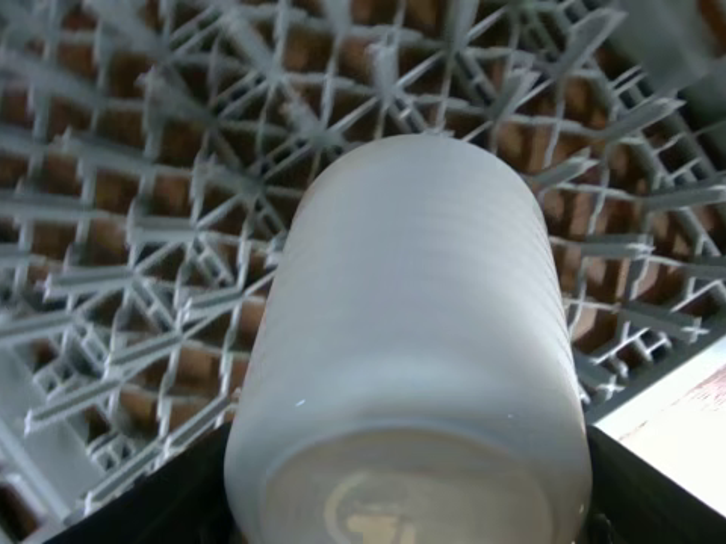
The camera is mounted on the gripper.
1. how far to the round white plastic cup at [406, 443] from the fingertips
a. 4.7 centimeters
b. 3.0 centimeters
b
